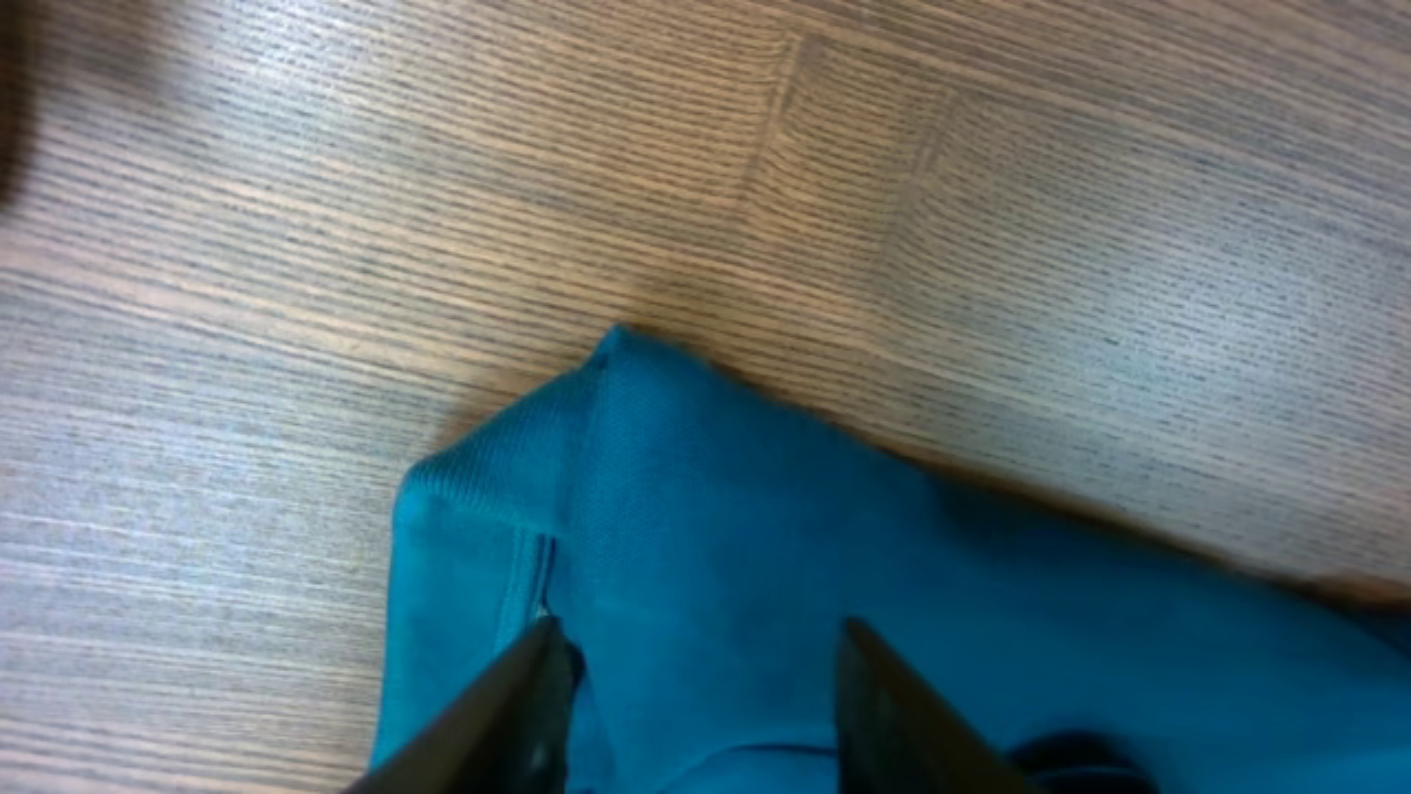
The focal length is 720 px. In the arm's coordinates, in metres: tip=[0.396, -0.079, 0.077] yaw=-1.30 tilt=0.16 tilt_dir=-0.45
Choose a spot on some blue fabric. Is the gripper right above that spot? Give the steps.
Blue fabric: pixel (653, 503)
Going straight down, the gripper lands at: (672, 454)
Error right in the image ≈ -0.004 m
Error up in the image ≈ -0.011 m
Image right, in the arm's axes = (cos(yaw), sin(yaw)) = (cos(-1.30), sin(-1.30)) = (0.267, -0.964)
Image up, in the arm's axes = (-sin(yaw), cos(yaw)) = (0.964, 0.267)
Move = error right × image right + error up × image up = -0.004 × (0.267, -0.964) + (-0.011) × (0.964, 0.267) = (-0.012, 0.001) m
New position = tip + move = (0.396, -0.079) + (-0.012, 0.001) = (0.384, -0.078) m
Length of the move = √((-0.012)² + 0.001²) = 0.012 m
Lined up (within 0.02 m)? 0.012 < 0.02, so yes
